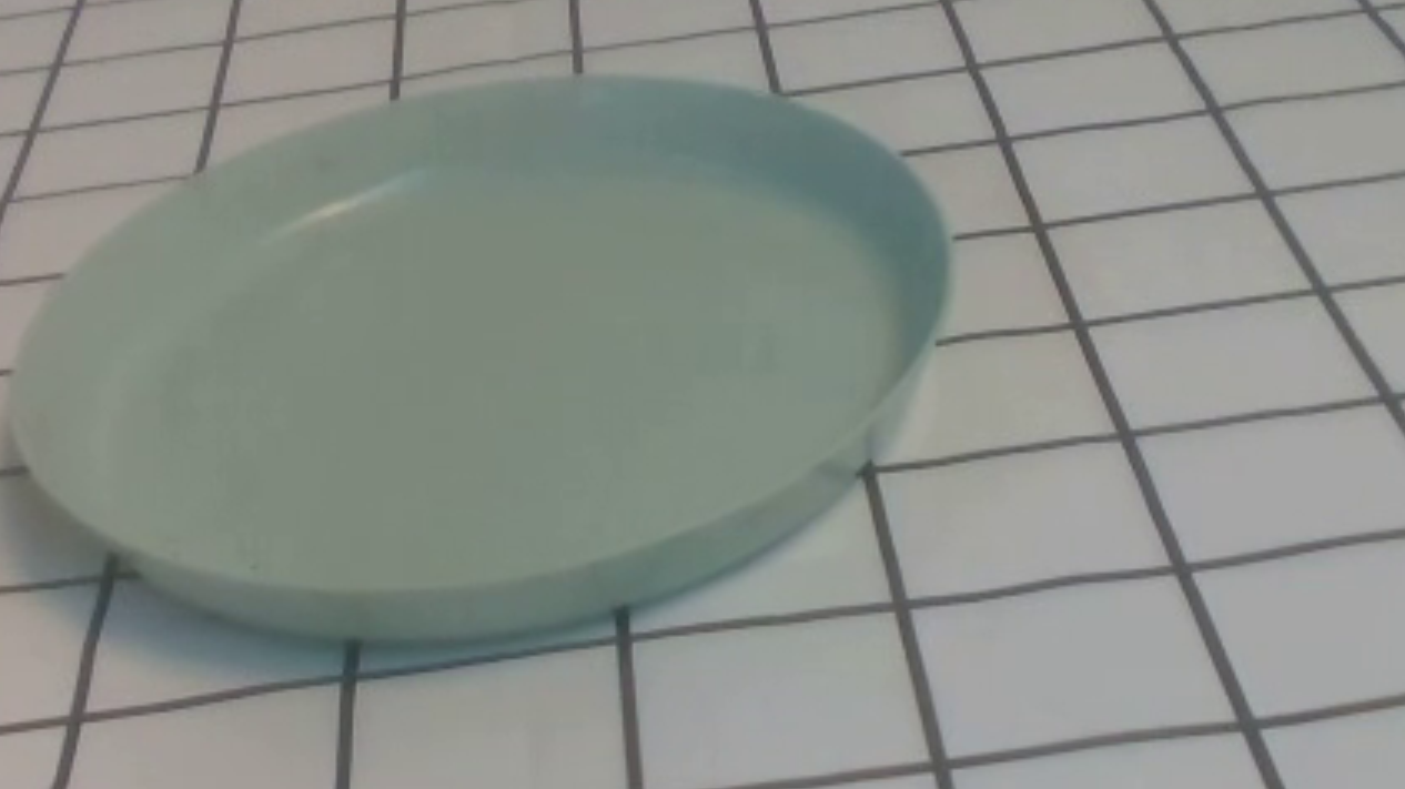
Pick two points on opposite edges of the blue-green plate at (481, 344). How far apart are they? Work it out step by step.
Physical span ≈ 18.3 cm
Opposite edges: (31, 477), (949, 247)
Apparent span = √((949 − 31)² + (477 − 247)²) = 946 px
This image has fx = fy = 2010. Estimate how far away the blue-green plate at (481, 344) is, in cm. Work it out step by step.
Depth = focal length × physical span ÷ apparent span = 2010 × 18.3 ÷ 946 = 38.9 cm
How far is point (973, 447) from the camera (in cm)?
38.5
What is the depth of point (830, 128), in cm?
43.9
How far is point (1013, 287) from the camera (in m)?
0.425
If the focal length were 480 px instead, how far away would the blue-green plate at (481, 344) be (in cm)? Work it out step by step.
Depth = focal length × physical span ÷ apparent span = 480 × 18.3 ÷ 946 = 9.3 cm
